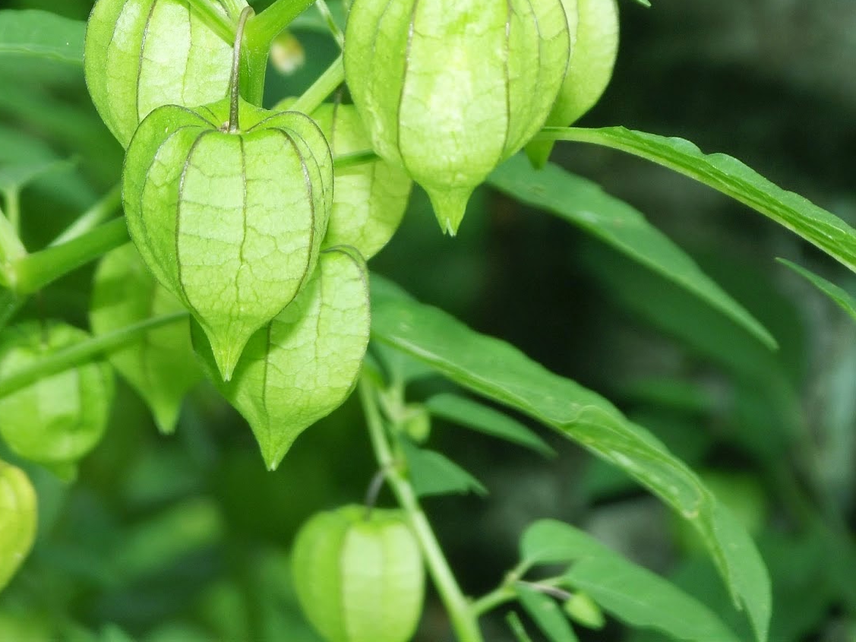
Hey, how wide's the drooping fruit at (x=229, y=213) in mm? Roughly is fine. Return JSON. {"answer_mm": 22}
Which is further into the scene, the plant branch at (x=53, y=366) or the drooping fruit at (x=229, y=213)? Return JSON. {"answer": "plant branch"}
